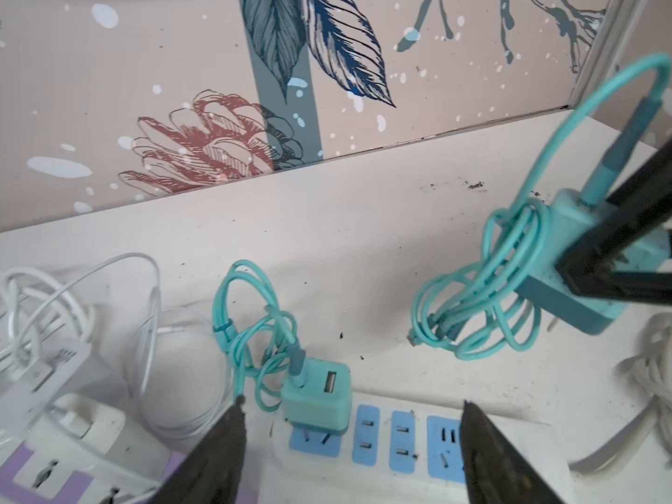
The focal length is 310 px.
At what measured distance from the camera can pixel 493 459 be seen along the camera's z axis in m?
0.073

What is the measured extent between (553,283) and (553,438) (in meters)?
0.138

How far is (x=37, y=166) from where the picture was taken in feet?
1.419

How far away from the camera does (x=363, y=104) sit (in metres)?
0.521

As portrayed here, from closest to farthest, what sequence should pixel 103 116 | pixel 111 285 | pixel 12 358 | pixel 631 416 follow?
pixel 631 416 → pixel 12 358 → pixel 111 285 → pixel 103 116

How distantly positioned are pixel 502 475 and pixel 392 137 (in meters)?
0.564

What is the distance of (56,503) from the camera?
20.1 centimetres

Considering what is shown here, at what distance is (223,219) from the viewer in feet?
1.385

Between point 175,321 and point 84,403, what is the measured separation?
14.3cm

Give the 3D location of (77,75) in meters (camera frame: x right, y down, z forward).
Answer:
(-0.313, -0.202, 0.388)

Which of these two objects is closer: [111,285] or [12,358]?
[12,358]

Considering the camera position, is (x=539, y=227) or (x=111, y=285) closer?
(x=539, y=227)

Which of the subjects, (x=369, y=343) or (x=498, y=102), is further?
(x=498, y=102)

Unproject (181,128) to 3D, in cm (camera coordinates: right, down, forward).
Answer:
(-22.1, -16.9, 45.9)

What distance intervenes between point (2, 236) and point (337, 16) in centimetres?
51.9

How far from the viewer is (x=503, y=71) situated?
1.840ft

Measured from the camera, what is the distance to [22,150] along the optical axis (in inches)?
16.37

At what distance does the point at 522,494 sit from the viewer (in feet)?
0.208

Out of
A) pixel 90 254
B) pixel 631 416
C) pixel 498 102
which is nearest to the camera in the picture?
pixel 631 416

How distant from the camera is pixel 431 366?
0.273 metres

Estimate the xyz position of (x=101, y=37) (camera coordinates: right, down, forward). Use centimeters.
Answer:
(-27.5, -23.8, 37.3)

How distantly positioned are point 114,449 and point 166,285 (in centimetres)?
20.6

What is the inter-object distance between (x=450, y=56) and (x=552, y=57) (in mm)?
230
